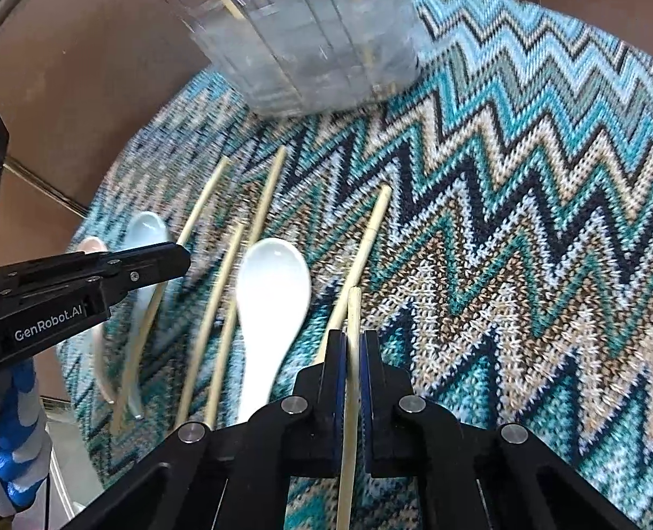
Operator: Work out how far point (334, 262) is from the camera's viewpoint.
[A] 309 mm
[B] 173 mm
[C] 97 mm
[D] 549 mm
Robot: [B] 173 mm
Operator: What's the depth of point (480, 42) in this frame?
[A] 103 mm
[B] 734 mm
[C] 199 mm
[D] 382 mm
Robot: [C] 199 mm
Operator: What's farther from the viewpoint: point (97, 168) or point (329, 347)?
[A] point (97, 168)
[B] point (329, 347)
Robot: [A] point (97, 168)
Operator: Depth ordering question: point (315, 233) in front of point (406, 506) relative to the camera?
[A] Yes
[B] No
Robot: [B] No
